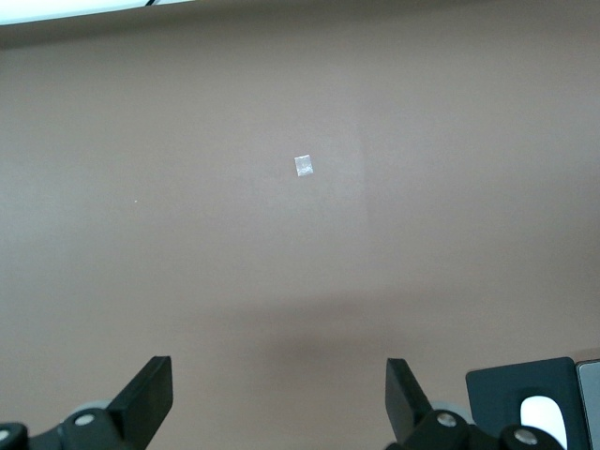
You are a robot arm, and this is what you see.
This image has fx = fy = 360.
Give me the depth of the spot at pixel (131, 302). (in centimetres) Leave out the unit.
59.2
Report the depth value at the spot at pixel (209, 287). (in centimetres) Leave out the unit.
58.2
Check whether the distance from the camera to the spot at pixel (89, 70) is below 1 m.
yes
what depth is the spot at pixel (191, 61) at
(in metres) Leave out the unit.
0.575
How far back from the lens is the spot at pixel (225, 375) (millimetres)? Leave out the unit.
583
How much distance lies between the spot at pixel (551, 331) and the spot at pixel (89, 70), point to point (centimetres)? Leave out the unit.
83.7
